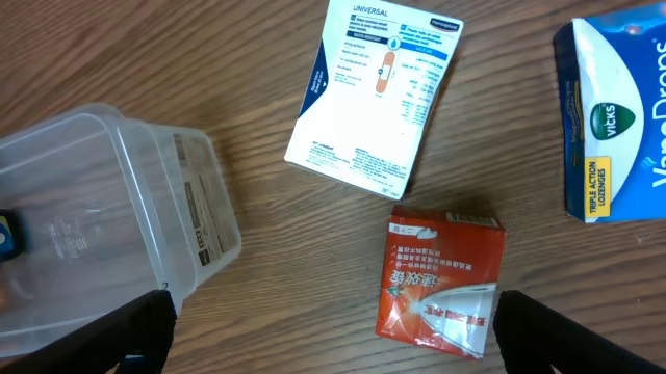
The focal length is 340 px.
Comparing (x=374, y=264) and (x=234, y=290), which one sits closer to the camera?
(x=374, y=264)

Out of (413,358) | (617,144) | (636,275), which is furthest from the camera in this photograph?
(413,358)

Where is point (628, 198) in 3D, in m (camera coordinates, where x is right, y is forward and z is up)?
(0.163, 0.183, -0.007)

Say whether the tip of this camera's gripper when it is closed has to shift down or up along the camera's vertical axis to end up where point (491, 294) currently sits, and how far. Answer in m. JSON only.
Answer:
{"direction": "down", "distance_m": 0.033}

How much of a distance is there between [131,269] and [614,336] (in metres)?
0.391

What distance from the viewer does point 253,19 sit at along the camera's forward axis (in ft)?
0.845

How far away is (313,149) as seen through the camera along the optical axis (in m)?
0.218

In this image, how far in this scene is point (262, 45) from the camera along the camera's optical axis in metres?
0.258

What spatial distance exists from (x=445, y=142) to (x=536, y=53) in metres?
0.077

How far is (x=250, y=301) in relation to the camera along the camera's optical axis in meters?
0.292

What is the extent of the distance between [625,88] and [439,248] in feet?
0.429

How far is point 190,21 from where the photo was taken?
0.272m

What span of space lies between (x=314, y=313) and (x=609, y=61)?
25.4 centimetres

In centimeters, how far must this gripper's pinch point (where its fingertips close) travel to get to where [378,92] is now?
14.3

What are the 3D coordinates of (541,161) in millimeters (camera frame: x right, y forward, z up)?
(137, 217, 16)

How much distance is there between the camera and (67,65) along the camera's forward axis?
312 mm

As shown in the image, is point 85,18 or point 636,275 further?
point 85,18

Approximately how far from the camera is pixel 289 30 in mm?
251

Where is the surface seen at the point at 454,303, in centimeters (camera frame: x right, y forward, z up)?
(8.0, 21.6, -7.6)

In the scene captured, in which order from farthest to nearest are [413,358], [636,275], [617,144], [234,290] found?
[234,290] > [413,358] > [636,275] > [617,144]

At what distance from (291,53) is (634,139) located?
0.218 metres

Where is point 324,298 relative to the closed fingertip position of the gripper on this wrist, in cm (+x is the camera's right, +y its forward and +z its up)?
(-0.4, 17.7, -5.7)

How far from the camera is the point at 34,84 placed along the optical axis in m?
0.325

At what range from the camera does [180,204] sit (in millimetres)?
213

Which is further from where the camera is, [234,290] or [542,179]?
[234,290]

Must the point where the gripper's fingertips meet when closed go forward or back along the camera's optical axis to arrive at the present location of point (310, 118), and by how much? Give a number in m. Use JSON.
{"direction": "forward", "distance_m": 0.122}

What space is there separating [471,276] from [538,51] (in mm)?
148
